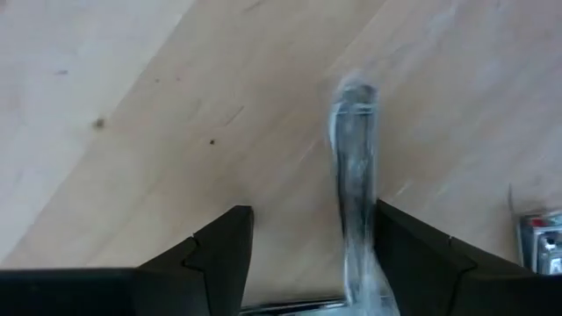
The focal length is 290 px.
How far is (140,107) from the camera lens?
104mm

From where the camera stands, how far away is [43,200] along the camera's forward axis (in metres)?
0.115

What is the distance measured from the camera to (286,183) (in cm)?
10.8

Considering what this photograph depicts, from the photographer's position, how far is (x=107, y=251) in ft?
0.396

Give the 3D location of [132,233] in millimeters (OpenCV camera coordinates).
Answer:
(-63, 31, 118)

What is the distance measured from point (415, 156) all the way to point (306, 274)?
6.4 centimetres

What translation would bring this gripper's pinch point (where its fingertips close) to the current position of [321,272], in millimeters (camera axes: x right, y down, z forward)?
(6, 27, 7)

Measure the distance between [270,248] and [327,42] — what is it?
0.081 metres

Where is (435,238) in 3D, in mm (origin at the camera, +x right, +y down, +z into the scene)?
(40, 20, 74)

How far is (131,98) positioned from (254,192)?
57 millimetres

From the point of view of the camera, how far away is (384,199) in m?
0.110

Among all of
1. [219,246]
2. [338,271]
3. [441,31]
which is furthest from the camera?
[338,271]

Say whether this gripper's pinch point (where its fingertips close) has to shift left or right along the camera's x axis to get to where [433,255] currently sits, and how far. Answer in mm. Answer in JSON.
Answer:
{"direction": "right", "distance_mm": 25}

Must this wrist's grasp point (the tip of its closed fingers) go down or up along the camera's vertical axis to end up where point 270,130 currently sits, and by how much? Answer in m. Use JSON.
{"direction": "up", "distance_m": 0.030}

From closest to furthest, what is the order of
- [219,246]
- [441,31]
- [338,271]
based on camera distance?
[219,246], [441,31], [338,271]

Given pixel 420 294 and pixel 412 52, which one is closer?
pixel 420 294

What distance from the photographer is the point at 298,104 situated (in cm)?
10.2

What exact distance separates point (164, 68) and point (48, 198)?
74mm

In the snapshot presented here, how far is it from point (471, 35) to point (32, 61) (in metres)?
0.153

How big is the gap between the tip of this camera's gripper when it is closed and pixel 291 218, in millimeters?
8

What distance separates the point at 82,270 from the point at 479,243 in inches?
5.22

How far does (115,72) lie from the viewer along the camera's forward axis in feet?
0.331

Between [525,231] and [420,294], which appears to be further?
[525,231]

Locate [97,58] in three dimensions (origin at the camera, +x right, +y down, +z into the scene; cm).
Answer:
(-6.6, -3.6, 10.0)

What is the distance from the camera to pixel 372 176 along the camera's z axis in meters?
0.105

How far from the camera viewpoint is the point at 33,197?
4.53 inches
